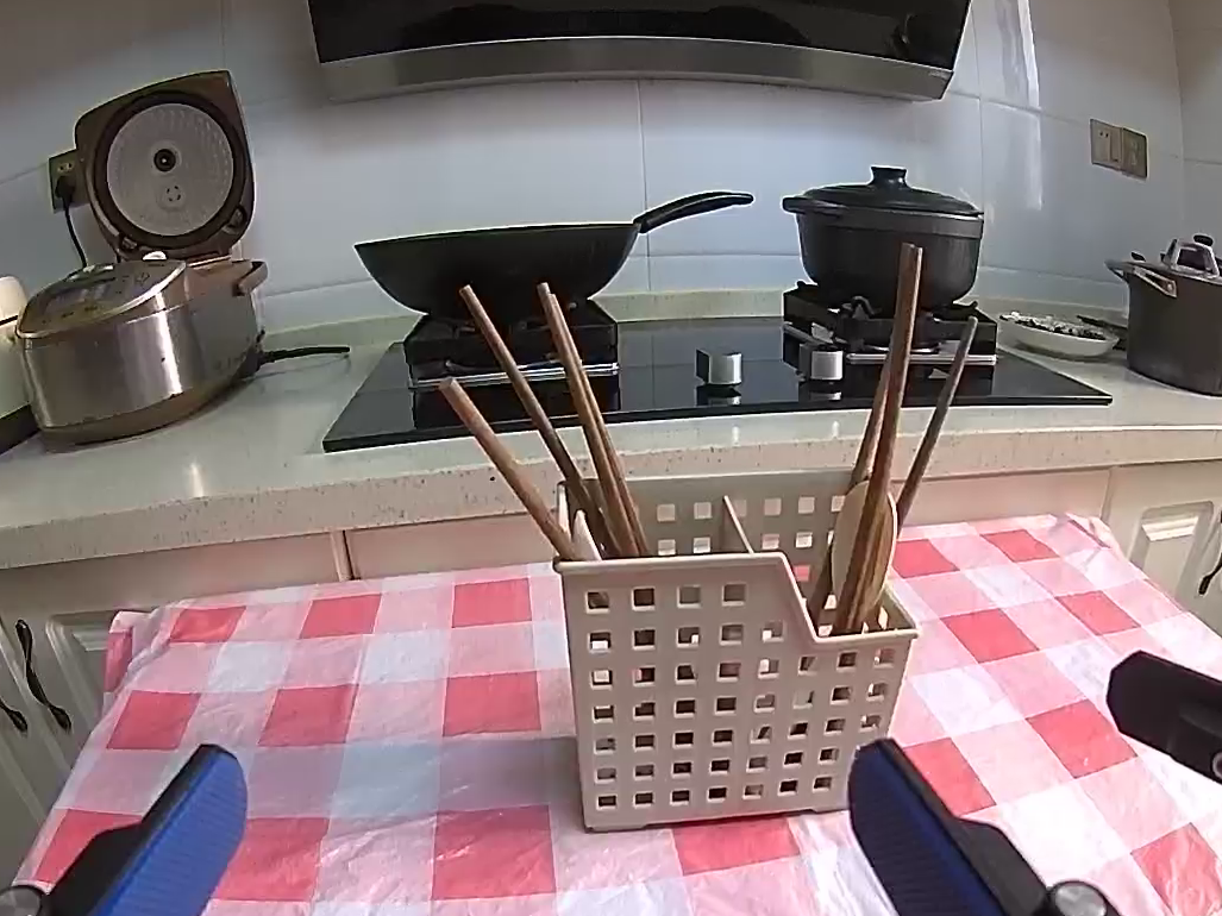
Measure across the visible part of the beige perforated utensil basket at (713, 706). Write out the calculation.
Actual size ≈ 15.9 cm
Edge pixels: (725, 477), (756, 814)
Apparent size = √((756 - 725)² + (814 - 477)²) = 338 px
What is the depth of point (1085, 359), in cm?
79.6
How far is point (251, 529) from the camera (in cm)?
53.0
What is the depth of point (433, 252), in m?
0.66
